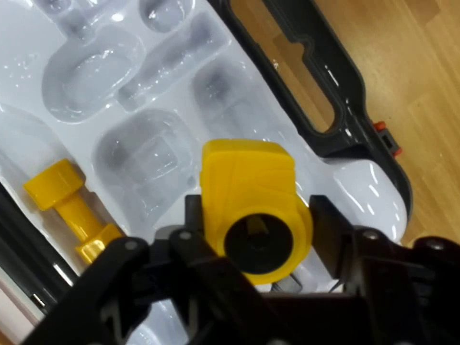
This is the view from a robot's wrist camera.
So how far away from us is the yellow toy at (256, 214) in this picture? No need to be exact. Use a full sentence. Along the camera's viewing axis, the yellow toy at (256, 214) is 15cm out.
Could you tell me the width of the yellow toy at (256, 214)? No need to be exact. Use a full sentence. The physical width of the yellow toy at (256, 214) comes out to 5cm.
